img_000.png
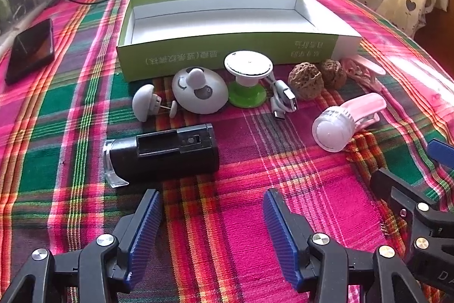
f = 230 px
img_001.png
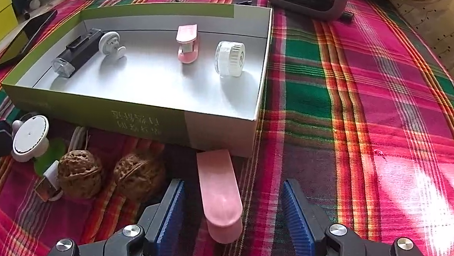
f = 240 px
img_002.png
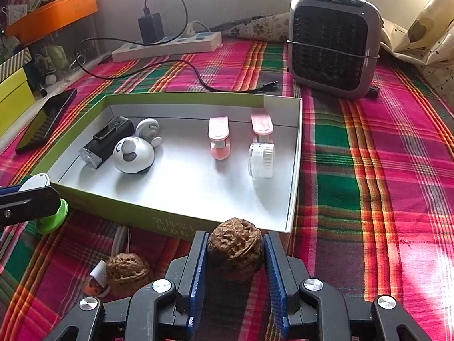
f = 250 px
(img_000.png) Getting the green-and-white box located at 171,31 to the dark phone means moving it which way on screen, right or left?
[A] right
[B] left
[B]
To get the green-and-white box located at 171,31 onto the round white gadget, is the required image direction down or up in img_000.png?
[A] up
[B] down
[B]
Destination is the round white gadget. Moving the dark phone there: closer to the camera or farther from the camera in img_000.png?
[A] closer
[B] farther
[A]
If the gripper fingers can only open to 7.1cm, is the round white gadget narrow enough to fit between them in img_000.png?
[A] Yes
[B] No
[A]
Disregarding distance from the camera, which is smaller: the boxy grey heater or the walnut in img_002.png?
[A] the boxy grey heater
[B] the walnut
[B]
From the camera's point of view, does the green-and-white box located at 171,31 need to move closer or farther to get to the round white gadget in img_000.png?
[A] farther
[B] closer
[B]
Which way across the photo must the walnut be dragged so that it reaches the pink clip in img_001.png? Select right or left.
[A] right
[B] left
[A]
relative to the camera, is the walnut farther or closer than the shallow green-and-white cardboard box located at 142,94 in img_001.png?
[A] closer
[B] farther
[A]
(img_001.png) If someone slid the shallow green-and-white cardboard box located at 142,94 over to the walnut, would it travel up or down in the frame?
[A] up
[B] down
[B]
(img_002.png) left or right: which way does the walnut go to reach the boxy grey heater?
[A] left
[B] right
[B]
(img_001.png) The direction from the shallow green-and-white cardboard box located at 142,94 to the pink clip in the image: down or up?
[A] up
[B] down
[B]
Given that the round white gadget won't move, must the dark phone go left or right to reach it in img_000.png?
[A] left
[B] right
[B]
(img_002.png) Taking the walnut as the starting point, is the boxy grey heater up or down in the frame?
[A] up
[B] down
[A]
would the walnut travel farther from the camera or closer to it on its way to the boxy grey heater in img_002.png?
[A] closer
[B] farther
[B]
